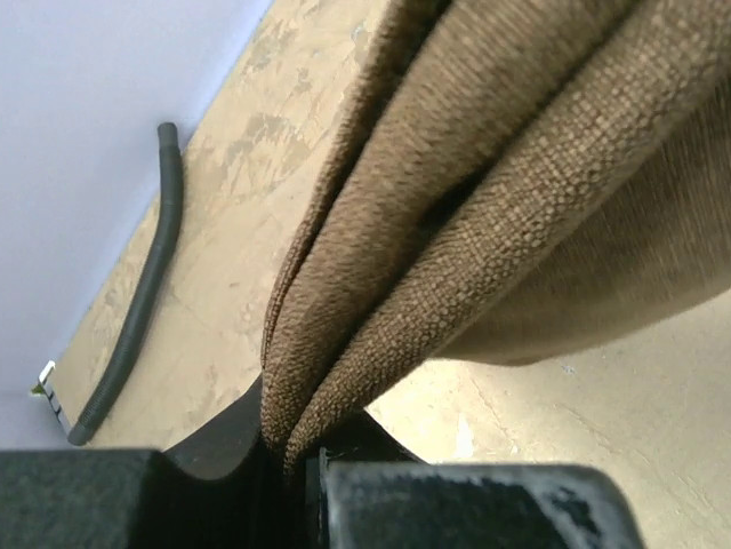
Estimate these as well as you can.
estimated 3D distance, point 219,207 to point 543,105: 0.494 m
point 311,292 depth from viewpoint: 0.076 m
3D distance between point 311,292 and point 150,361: 0.509 m
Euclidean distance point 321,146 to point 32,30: 0.290 m
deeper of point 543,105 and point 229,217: point 229,217
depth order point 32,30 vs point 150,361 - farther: point 150,361
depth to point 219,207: 0.520 m
